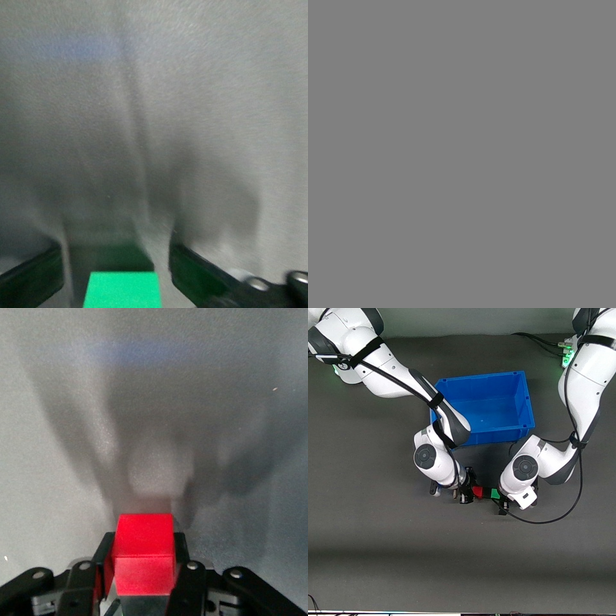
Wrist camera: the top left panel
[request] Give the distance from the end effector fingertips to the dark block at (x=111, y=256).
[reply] about 31 mm
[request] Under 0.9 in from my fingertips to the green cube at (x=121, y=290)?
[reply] no
